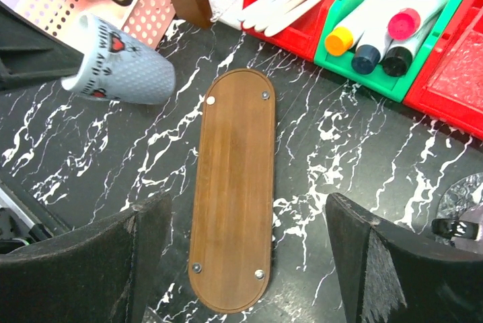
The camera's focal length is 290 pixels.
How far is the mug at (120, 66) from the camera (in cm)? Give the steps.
Physical span ≈ 8.9 cm
Edges: (82, 53), (174, 85)
Apparent span = sqrt((174 - 82)^2 + (85 - 53)^2) = 97 px
Depth = focal length * physical span / apparent span = 290 * 8.9 / 97 = 26.6 cm
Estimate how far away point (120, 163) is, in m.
0.442
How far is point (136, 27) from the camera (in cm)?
41.9
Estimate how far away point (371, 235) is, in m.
0.089
